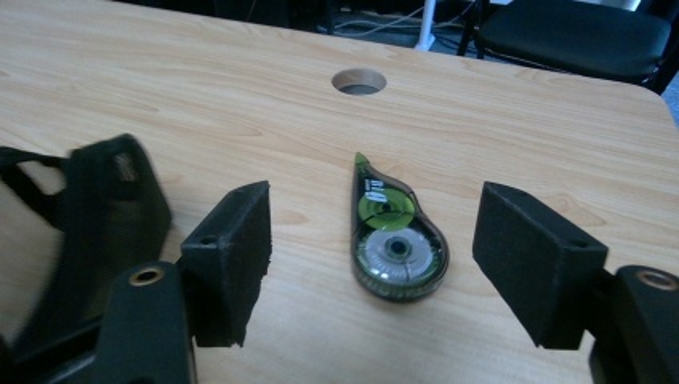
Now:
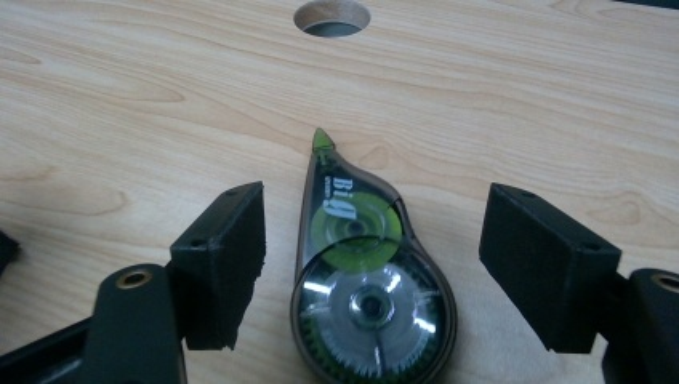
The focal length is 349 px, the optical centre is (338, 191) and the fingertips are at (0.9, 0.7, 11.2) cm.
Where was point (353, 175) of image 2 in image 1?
[382, 179]
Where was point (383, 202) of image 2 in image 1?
[402, 194]
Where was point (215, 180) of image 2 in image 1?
[289, 184]
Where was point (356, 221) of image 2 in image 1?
[386, 203]
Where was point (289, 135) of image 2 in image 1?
[335, 157]
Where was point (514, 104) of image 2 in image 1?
[488, 140]
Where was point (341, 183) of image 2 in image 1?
[376, 182]
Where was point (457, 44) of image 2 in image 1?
[448, 100]
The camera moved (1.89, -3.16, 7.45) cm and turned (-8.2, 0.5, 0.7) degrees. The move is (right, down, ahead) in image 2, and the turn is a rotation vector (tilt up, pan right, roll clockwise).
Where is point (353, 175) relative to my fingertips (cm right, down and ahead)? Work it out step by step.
Same point in image 1: (382, 179)
Lens distortion: small
With the camera's turn undone = (382, 179) rotated by (8.2, -0.5, -0.7) degrees = (379, 128)
Disparity in y = 128 - 175 = -47 px
Pixels from centre = 128 - 191 = -63 px
Depth = (focal length * move down - pixels from centre * move ahead) / disparity = (349 * (-3.16) - (-63) * 7.45) / (-47) = (-1102.84 - (-469.35)) / (-47) = -633.49 / (-47) = 13.5 cm
Right of the camera = (x - centre x) * depth / focal length = (353 - 338) * 13.5 / 349 = 0.6 cm
Down from the camera = (y - centre y) * depth / focal length = (175 - 191) * 13.5 / 349 = -0.6 cm
Offset = (right, down, depth) - fingertips = (0.6, -0.6, 13.5) - (0.9, 0.7, 11.2) = (-0.3, -1.3, 2.3) cm
Is that point where the fingertips would close? no
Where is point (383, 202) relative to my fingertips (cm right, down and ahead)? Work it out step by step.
Same point in image 1: (402, 194)
Lens distortion: small
With the camera's turn undone = (402, 194) rotated by (8.2, -0.5, -0.7) degrees = (399, 143)
Disparity in y = 143 - 202 = -59 px
Pixels from centre = 143 - 191 = -48 px
Depth = (focal length * move down - pixels from centre * move ahead) / disparity = (349 * (-3.16) - (-48) * 7.45) / (-59) = (-1102.84 - (-357.6)) / (-59) = -745.24 / (-59) = 12.6 cm
Right of the camera = (x - centre x) * depth / focal length = (383 - 338) * 12.6 / 349 = 1.6 cm
Down from the camera = (y - centre y) * depth / focal length = (202 - 191) * 12.6 / 349 = 0.4 cm
Offset = (right, down, depth) - fingertips = (1.6, 0.4, 12.6) - (0.9, 0.7, 11.2) = (0.7, -0.3, 1.4) cm
Is that point where the fingertips would close? maybe
